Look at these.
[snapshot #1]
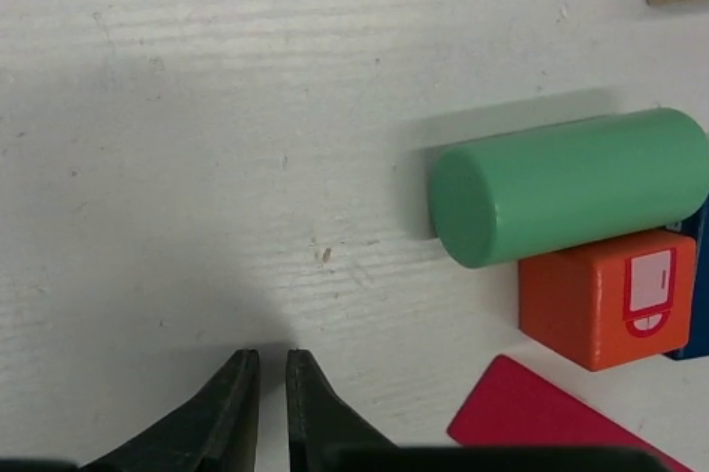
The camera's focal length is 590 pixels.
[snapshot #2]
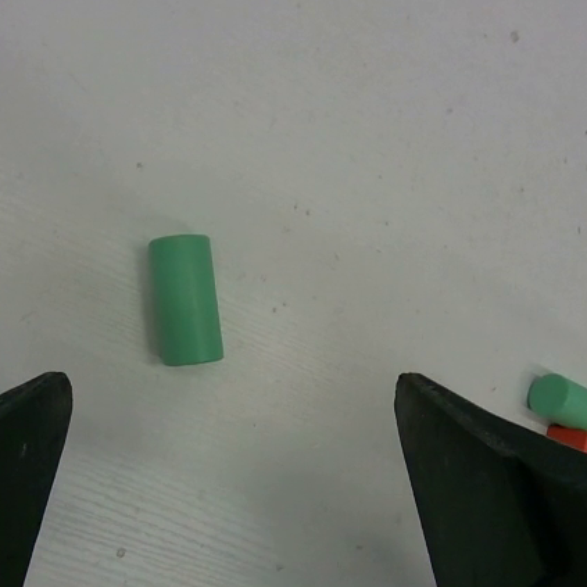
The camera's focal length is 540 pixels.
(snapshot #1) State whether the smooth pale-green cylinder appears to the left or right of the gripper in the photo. right
